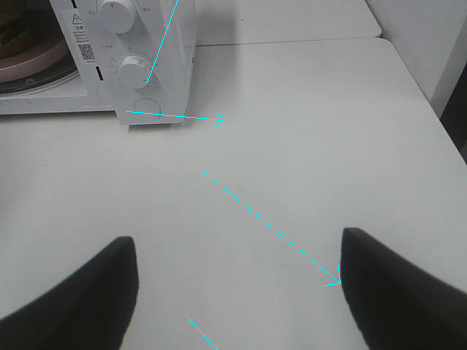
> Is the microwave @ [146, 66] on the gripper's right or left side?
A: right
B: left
B
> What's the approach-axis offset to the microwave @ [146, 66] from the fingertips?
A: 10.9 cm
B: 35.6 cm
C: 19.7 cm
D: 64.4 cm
B
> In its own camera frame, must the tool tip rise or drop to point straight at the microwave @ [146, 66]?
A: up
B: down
A
